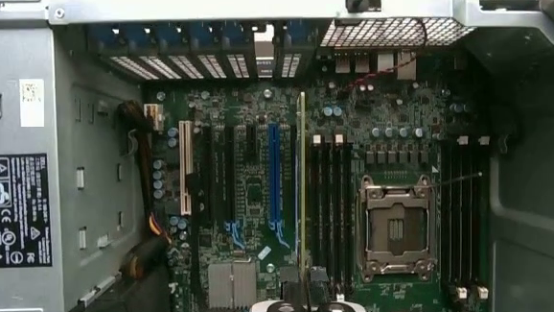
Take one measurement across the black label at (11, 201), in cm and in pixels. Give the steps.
Physical size: about 6.4 cm
Edge pixels: (10, 155), (13, 267)
Apparent size = sqrt((13 - 10)^2 + (267 - 155)^2) = 112 px
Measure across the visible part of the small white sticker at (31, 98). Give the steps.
Physical size: about 2.7 cm
Edge pixels: (31, 78), (32, 126)
Apparent size = sqrt((32 - 31)^2 + (126 - 78)^2) = 48 px
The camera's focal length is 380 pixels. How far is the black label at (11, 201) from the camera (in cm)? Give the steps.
Distance = focal length * physical size / apparent size = 380 * 6.4 / 112 = 21.7 cm
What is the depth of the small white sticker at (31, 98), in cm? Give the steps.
Distance = focal length * physical size / apparent size = 380 * 2.7 / 48 = 21.4 cm
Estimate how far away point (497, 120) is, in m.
0.35
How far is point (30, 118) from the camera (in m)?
0.21
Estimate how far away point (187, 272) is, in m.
0.36
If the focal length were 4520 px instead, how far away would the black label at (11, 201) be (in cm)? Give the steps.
Distance = focal length * physical size / apparent size = 4520 * 6.4 / 112 = 258.3 cm
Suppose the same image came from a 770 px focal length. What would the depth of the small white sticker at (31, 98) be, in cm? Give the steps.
Distance = focal length * physical size / apparent size = 770 * 2.7 / 48 = 43.3 cm
